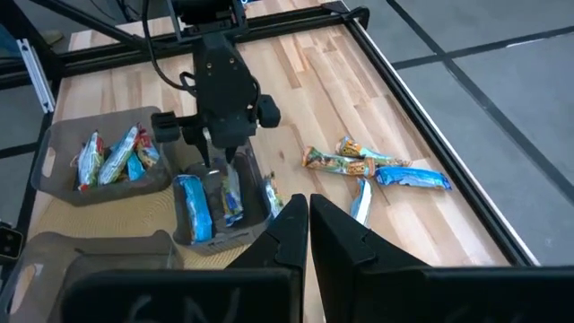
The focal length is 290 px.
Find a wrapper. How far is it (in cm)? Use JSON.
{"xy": [317, 161], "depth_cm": 52.4}
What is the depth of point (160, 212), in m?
0.494
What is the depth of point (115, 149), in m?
0.511
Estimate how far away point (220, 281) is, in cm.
3.4
